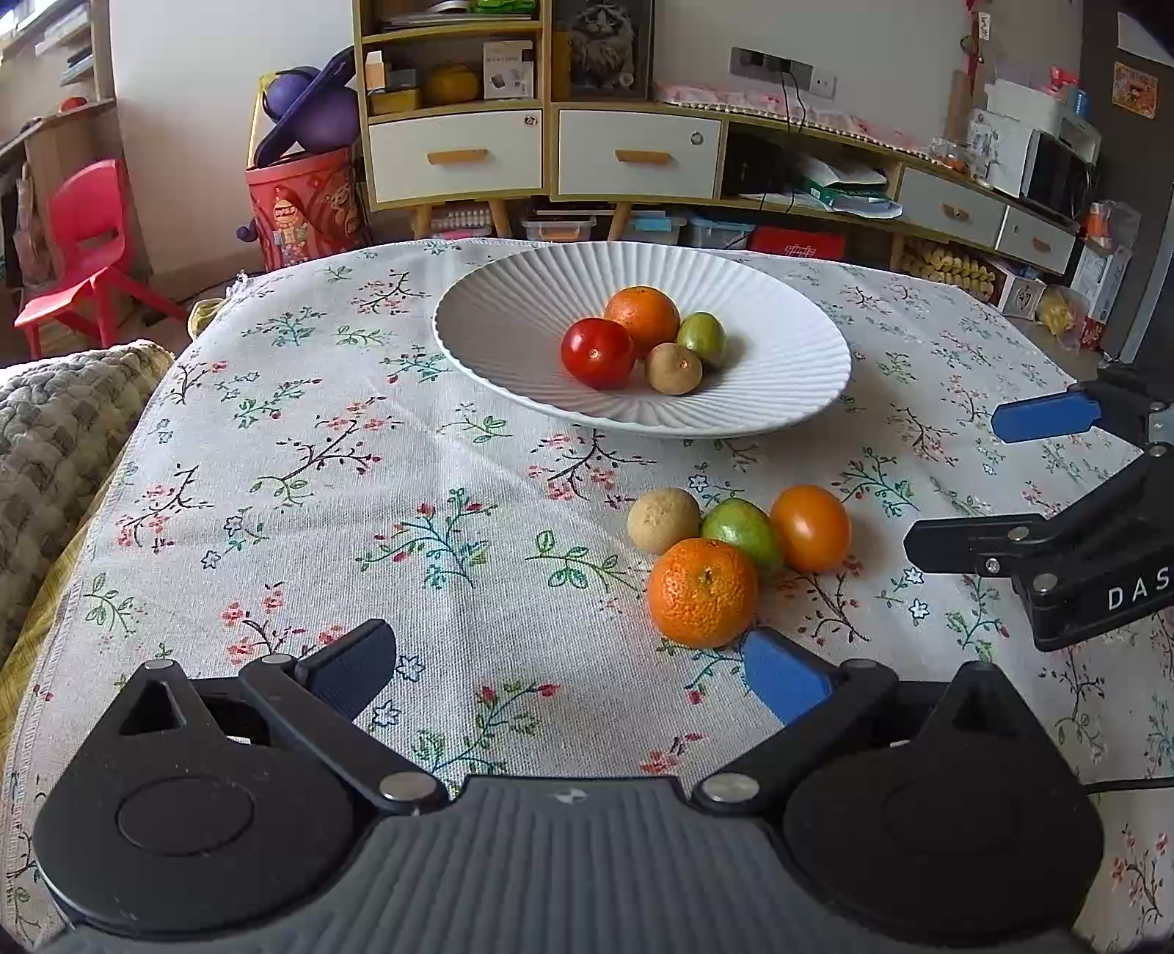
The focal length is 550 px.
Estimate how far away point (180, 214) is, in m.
1.075
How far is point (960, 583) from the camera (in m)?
0.190
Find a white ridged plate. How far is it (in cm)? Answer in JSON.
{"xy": [503, 319], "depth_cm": 28.1}
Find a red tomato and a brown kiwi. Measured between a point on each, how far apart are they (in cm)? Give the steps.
Red tomato: at (596, 349), depth ≈ 25.0 cm
Brown kiwi: at (670, 365), depth ≈ 25.5 cm
Offset across the image ≈ 3.6 cm
Depth offset = 25.5 - 25.0 = 0.5 cm
Straight-line distance = √(offset across the image² + depth offset²) = √(3.6² + 0.5²) = 3.6 cm
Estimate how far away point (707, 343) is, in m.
0.268
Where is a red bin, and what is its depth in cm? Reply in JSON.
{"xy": [303, 197], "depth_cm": 93.9}
